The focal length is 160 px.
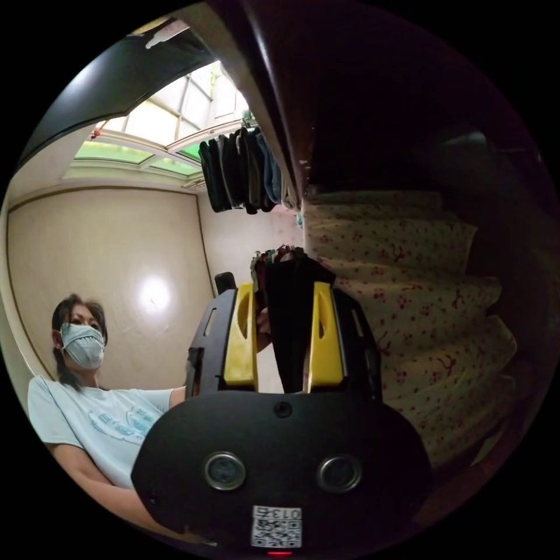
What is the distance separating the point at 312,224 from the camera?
1.176 feet

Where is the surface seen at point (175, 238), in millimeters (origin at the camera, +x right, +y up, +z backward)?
(-1512, 650, -2018)

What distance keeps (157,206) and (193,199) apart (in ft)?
2.30

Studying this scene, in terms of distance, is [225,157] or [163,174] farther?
[163,174]

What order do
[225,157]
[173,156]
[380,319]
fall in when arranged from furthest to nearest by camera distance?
[173,156]
[225,157]
[380,319]

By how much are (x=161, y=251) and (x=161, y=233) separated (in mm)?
245

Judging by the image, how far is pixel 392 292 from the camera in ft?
0.79

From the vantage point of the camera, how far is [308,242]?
334mm

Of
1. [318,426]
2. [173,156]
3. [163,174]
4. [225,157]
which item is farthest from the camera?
[163,174]

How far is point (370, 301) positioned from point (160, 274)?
2.36 meters

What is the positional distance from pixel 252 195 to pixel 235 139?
319mm

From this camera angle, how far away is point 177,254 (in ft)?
6.79

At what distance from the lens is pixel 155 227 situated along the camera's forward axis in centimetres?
167.7

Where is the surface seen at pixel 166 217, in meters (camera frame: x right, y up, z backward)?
(-1.570, 0.900, -1.813)

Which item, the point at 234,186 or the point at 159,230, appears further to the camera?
the point at 159,230

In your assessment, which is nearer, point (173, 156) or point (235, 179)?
point (235, 179)

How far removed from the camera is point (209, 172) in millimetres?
699

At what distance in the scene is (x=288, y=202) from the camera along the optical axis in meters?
0.68

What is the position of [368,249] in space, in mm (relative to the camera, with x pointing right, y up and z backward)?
(183, 69, -305)

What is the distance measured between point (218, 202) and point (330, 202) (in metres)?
0.66

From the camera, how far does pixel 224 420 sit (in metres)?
0.04

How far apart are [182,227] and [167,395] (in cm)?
236.5

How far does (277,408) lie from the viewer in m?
0.05
